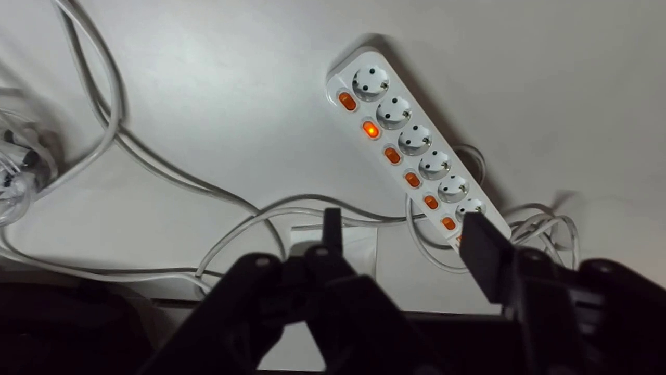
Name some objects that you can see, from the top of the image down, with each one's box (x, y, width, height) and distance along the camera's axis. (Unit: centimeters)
white cable: [59, 15, 227, 243], 45.6 cm
white power strip: [326, 48, 185, 203], 41.4 cm
clear plastic bag: [0, 98, 58, 129], 41.6 cm
white cable: [452, 144, 34, 42], 49.4 cm
white cable: [195, 207, 207, 70], 51.9 cm
white cable: [509, 213, 72, 57], 55.2 cm

